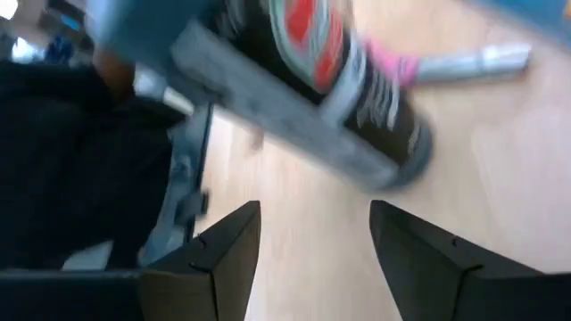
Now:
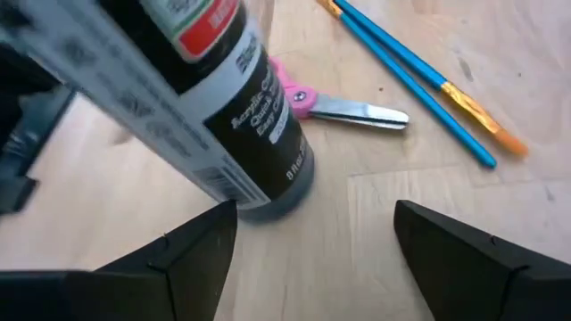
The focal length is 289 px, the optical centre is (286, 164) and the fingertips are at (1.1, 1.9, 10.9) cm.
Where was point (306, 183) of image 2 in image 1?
[426, 150]
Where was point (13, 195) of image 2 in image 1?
[197, 207]
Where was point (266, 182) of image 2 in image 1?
[391, 158]
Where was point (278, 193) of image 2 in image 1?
[402, 164]
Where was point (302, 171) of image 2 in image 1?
[419, 141]
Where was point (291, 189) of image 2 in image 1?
[412, 158]
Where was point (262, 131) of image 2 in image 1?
[380, 120]
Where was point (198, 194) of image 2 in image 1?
[329, 180]
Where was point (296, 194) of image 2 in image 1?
[419, 161]
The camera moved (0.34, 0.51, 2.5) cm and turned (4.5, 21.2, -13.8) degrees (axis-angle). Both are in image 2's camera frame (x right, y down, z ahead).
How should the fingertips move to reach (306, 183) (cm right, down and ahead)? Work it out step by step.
Same point in image 1: (426, 150)
Lens distortion: small
Corrected for the turn = (426, 150) rotated by (-4.5, -21.2, 13.8) degrees = (307, 191)
Shift in y = 191 − 183 = 8 px, too small to triangulate
Estimated depth ≈ 13.5 cm
Right of the camera = (x − centre x) × depth ÷ focal length = (306 − 286) × 13.5 ÷ 289 = 0.9 cm
Down from the camera = (y − centre y) × depth ÷ focal length = (183 − 164) × 13.5 ÷ 289 = 0.9 cm
Offset = (right, down, depth) − fingertips = (0.9, 0.9, 13.5) − (1.1, 1.9, 10.9) = (-0.2, -1.0, 2.6) cm
Would closing now pinch that exact spot? no
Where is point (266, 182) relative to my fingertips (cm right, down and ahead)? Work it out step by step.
Same point in image 1: (391, 158)
Lens distortion: small, but the parallax is too slight for a reliable depth
Estimated depth ≈ 11.1 cm
Right of the camera = (x − centre x) × depth ÷ focal length = (266 − 286) × 11.1 ÷ 289 = -0.8 cm
Down from the camera = (y − centre y) × depth ÷ focal length = (182 − 164) × 11.1 ÷ 289 = 0.7 cm
Offset = (right, down, depth) − fingertips = (-0.8, 0.7, 11.1) − (1.1, 1.9, 10.9) = (-1.9, -1.2, 0.2) cm
Would closing now pinch that exact spot? maybe
